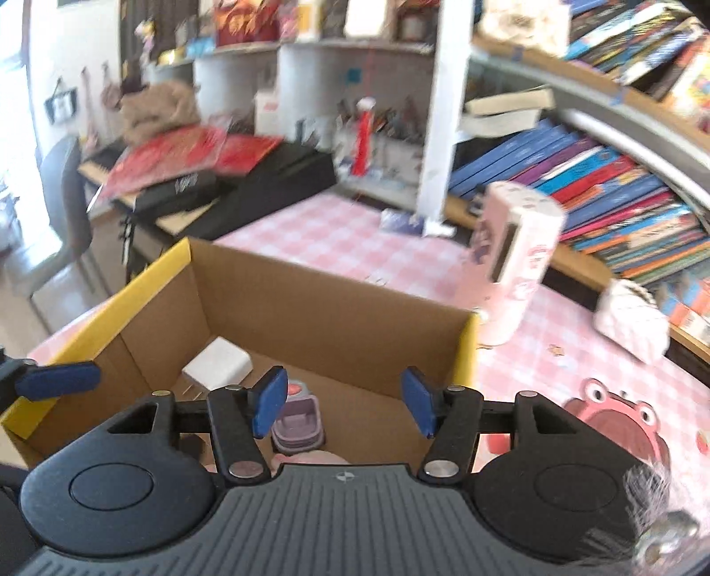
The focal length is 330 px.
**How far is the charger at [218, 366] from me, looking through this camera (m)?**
0.266 metres

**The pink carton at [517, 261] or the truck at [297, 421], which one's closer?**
The truck

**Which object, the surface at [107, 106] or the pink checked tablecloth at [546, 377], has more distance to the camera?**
The surface at [107, 106]

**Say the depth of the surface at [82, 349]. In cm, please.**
16.6 centimetres

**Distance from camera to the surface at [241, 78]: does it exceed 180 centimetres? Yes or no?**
No

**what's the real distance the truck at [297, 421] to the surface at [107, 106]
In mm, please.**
2537 millimetres

